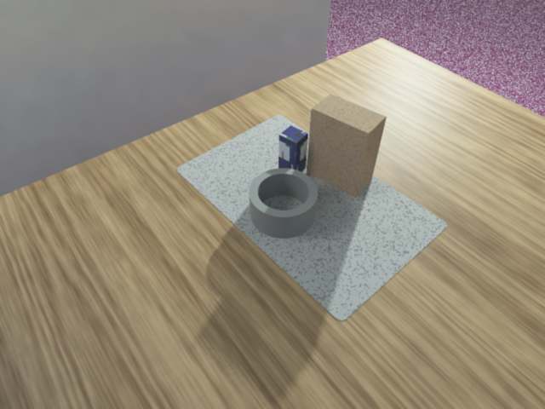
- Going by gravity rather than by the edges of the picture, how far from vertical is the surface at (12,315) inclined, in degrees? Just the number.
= 90
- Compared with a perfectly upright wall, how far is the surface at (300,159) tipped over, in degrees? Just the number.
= 0
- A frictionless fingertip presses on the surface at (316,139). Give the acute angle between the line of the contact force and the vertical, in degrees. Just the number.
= 90
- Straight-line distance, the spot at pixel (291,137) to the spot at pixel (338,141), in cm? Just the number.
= 7.8
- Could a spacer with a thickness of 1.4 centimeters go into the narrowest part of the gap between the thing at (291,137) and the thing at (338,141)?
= No
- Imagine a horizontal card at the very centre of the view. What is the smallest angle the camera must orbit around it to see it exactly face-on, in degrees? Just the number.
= 43
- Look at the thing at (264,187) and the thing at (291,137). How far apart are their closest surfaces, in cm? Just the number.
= 3.1
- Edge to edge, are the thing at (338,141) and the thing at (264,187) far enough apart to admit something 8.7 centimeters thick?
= No
